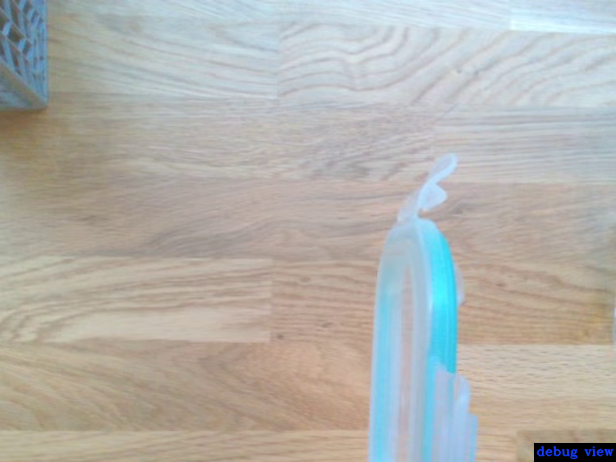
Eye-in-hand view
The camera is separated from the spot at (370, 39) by 14 inches.
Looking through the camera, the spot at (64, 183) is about 14 inches away.
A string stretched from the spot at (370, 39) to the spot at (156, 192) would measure 6 inches.
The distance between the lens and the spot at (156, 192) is 14 inches.
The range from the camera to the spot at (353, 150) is 14 inches.
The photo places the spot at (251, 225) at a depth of 14 inches.
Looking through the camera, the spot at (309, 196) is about 14 inches away.
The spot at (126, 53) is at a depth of 14 inches.
